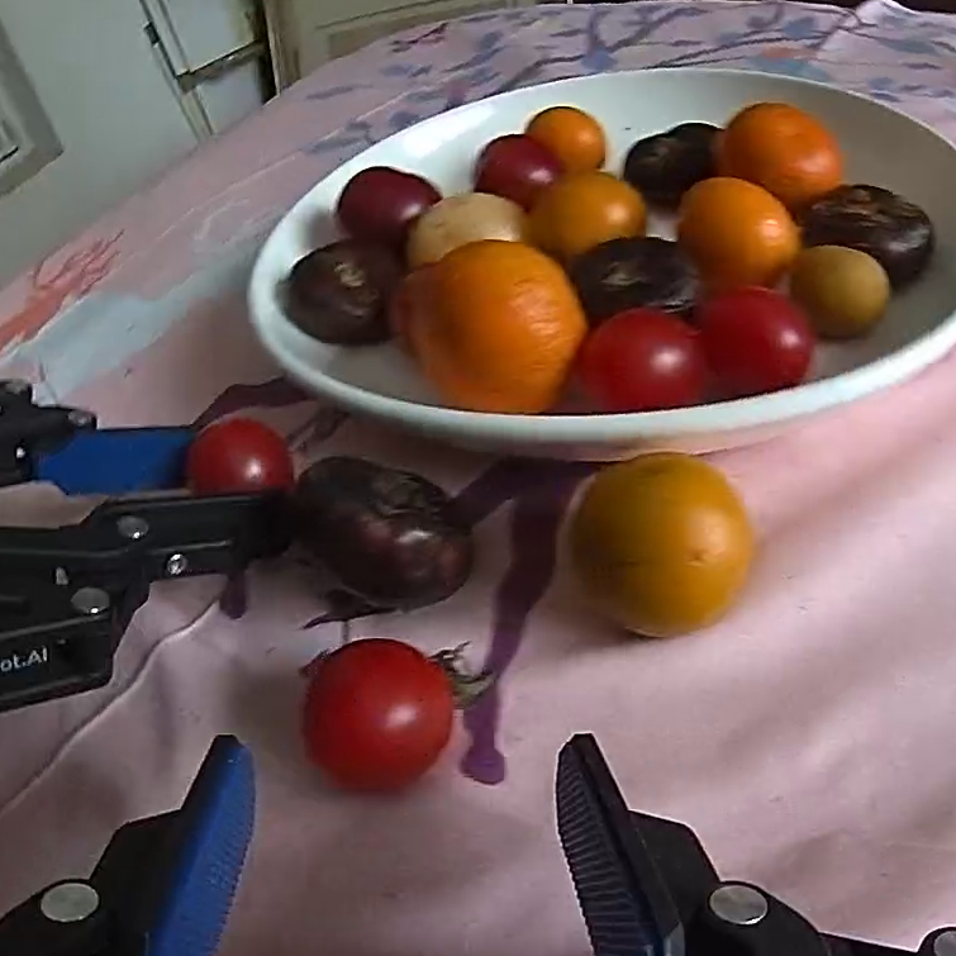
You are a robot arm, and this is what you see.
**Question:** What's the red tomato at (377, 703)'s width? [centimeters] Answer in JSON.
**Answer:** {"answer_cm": 2.8}

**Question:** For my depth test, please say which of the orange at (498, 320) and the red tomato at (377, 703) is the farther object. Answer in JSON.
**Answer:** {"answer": "orange"}

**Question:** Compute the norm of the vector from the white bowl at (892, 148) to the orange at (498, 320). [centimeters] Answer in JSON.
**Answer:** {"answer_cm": 18.9}

